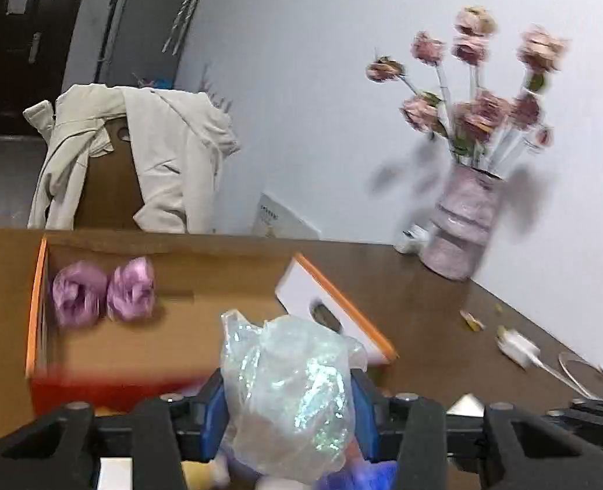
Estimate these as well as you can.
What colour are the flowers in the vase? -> The flowers are a dusty pink.
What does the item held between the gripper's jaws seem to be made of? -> It seems to be made of thin, translucent plastic film with an iridescent sheen.
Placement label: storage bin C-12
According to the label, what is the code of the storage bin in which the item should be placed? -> The item should be placed in storage bin C-12.
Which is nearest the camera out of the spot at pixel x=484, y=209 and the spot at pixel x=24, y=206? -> The spot at pixel x=484, y=209.
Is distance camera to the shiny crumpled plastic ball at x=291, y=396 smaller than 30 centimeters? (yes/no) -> Yes.
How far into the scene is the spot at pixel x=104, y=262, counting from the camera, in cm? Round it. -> Roughly 46 centimeters.
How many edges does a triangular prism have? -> Nine edges.
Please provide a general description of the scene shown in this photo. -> A gripper holds a crumpled, translucent bundle above a brown tabletop, near an open box with two purple bundles inside. A vase of dried-looking flowers stands against a pale wall on the right. In the background, a light-coloured garment is draped over the back of a chair.
